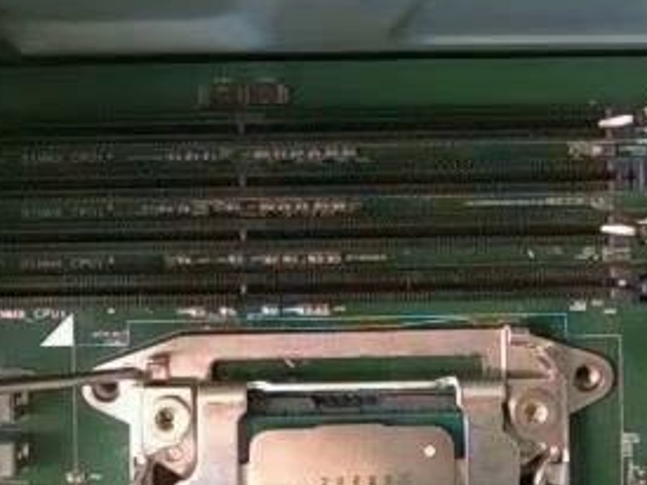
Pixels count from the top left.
The camera sees the surface at (394, 48) at a depth of 17.8 centimetres.
The camera sees the surface at (542, 467) at a depth of 18.1 centimetres.
The camera sees the surface at (391, 286) at a depth of 18.2 centimetres.
The camera sees the surface at (450, 246) at a depth of 18.2 centimetres.
